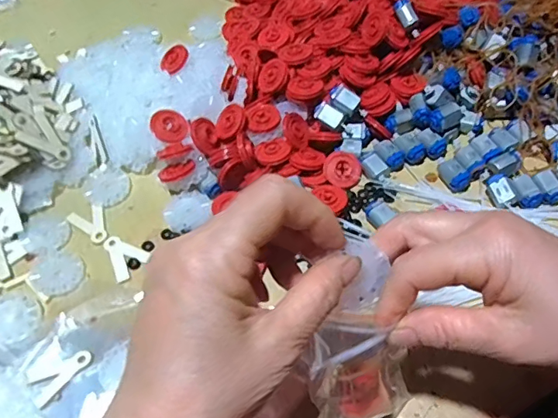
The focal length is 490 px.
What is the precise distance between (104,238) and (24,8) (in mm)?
363

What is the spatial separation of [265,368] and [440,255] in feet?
0.299

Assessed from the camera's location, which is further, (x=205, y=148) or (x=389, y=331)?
(x=205, y=148)

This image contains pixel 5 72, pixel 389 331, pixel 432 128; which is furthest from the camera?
pixel 5 72

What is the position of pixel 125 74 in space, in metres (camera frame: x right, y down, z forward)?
(-0.149, -0.132, 0.514)

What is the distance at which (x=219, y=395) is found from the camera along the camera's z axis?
17.9cm

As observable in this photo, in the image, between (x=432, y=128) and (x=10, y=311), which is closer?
(x=10, y=311)

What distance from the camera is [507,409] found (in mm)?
300

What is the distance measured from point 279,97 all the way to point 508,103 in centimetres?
21.1

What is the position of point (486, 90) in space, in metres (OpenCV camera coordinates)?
(0.189, -0.108, 0.434)

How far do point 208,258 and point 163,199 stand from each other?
0.272 m

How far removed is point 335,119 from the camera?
1.441 ft

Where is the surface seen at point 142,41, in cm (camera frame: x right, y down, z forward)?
(-14.2, -17.8, 55.4)

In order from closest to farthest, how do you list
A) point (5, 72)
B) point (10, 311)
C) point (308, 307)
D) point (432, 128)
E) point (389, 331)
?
point (308, 307) < point (389, 331) < point (10, 311) < point (432, 128) < point (5, 72)

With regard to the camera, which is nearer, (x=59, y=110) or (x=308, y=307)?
(x=308, y=307)

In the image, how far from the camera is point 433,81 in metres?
0.438

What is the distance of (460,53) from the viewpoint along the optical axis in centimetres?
44.9

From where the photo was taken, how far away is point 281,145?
17.21 inches

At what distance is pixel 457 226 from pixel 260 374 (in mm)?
117

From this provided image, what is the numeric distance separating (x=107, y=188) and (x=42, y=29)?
26.4cm

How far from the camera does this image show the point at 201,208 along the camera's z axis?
0.425m

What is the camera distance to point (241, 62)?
51.3 centimetres

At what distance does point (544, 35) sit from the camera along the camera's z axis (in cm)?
44.0
